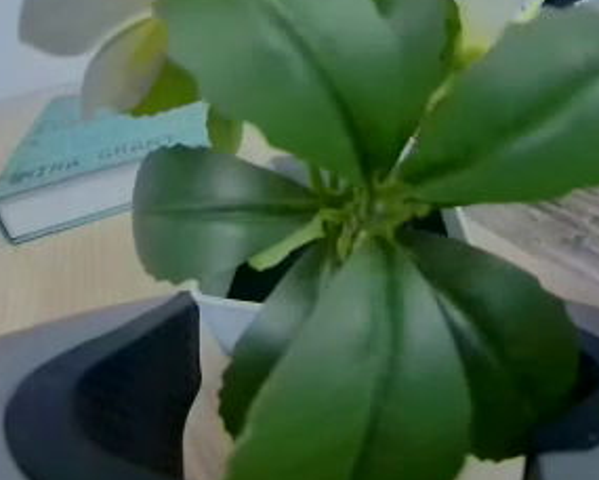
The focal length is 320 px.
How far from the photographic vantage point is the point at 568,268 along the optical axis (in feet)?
3.270

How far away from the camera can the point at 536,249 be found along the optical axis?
109.0 centimetres

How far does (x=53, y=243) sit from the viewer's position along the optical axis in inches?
7.01

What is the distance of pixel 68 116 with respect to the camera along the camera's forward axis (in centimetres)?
25.7
